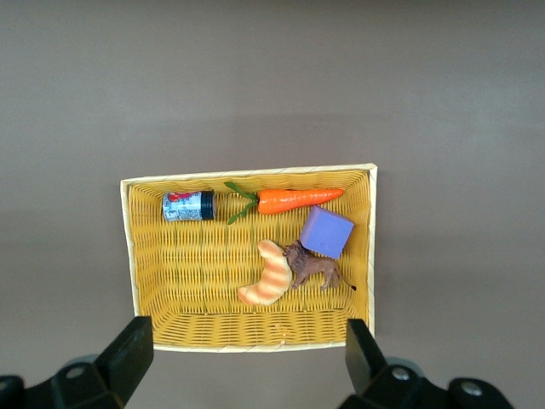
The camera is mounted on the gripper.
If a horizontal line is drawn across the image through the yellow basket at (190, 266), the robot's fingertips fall below it.
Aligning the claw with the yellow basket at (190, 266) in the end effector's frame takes 13.3 cm to the left and 9.4 cm down.
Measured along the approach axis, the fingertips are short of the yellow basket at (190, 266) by 40.8 cm.
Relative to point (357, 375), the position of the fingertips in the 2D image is higher.
